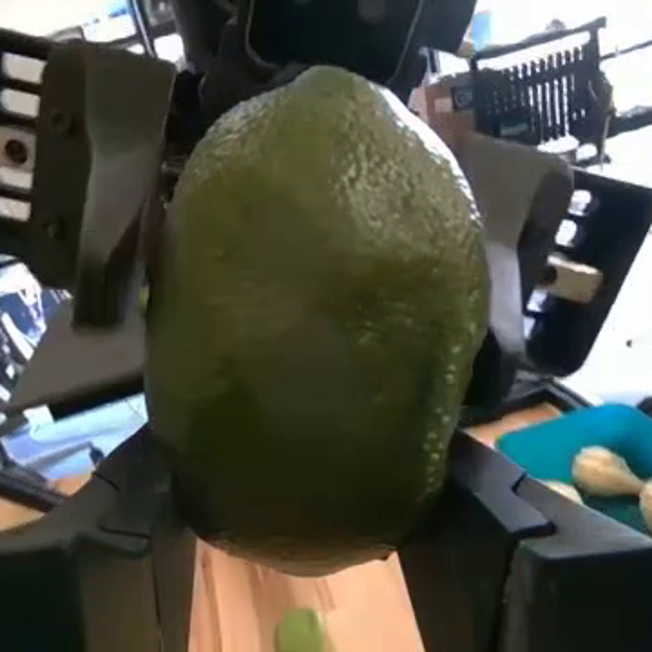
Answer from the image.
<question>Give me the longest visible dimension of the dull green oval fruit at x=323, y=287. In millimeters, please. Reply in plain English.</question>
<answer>Taking its longest dimension, the dull green oval fruit at x=323, y=287 measures about 70 millimeters.</answer>
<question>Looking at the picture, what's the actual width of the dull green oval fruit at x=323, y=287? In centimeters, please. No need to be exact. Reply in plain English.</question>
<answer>To fit around the dull green oval fruit at x=323, y=287, the fingers should spread 5 centimeters.</answer>
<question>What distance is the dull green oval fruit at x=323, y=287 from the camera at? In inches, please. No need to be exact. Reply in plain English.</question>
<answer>The distance between the lens and the dull green oval fruit at x=323, y=287 is 3 inches.</answer>
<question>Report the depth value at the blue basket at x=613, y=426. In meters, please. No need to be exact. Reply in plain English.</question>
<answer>Looking through the camera, the blue basket at x=613, y=426 is about 0.53 meters away.</answer>
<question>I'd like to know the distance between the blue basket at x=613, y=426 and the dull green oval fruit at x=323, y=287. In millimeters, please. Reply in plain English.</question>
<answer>A string stretched from the blue basket at x=613, y=426 to the dull green oval fruit at x=323, y=287 would measure 561 millimeters.</answer>
